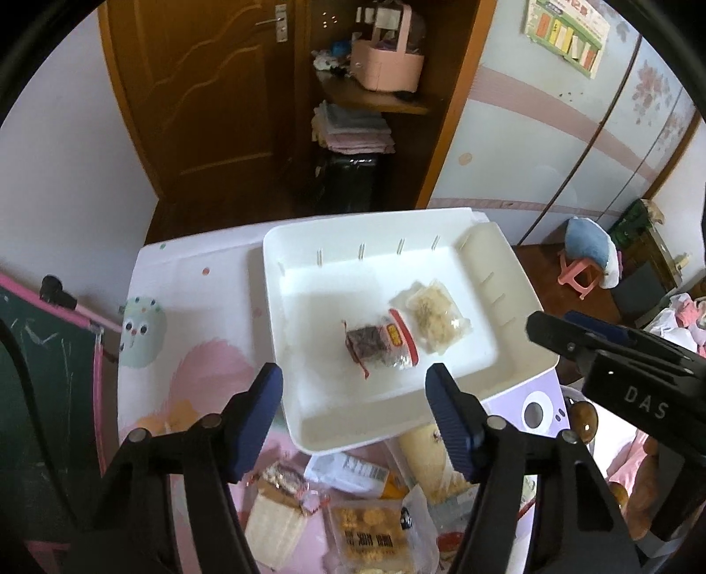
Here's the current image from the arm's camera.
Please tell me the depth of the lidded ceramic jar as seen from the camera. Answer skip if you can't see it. skip
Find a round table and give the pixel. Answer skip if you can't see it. skip
Does the photo show a dark snack packet? yes
If I'm looking through this camera, how far away is the pink basket? Answer skip if you can't see it. 55.9 centimeters
Give the pixel coordinates of the white tray. Answer skip if you can't see it. x=304, y=415
The spot at pixel x=292, y=236 is how far from the camera? 31.5 centimeters
